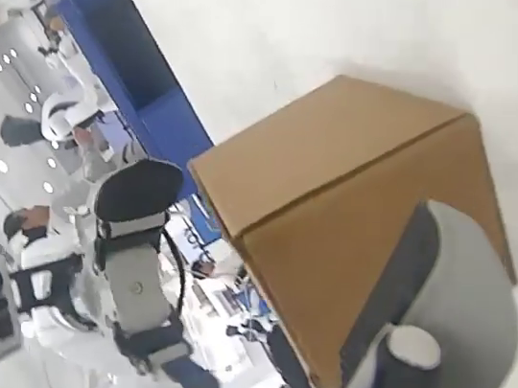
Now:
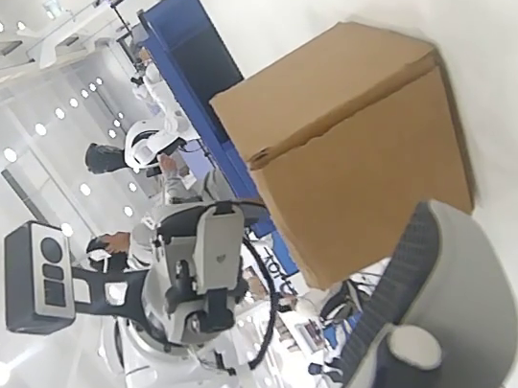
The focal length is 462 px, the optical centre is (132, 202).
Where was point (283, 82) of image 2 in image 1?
moved
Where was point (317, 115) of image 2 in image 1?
moved
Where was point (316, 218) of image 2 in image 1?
moved
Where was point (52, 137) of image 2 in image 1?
out of view
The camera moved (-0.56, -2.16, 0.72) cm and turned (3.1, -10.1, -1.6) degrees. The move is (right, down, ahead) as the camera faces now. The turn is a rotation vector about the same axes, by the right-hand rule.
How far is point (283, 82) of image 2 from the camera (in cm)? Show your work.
Match in image 1: it moved, so can't triangulate
Estimated depth ≈ 21.5 cm
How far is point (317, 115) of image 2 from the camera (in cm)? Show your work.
Match in image 1: it moved, so can't triangulate
Estimated depth ≈ 18.0 cm
